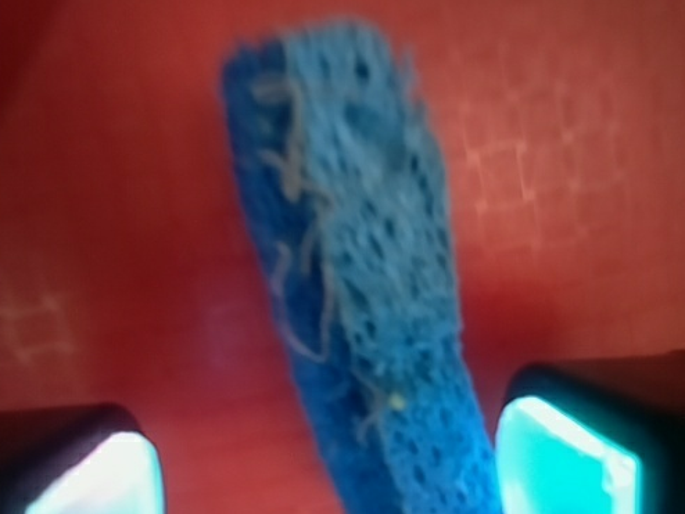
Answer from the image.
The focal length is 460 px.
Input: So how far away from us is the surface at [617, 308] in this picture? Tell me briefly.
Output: About 3.2 inches.
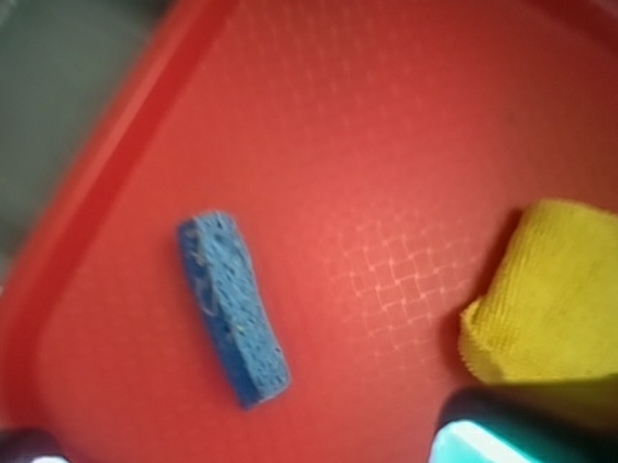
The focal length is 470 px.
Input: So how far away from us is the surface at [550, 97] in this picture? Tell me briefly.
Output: About 8.3 inches.
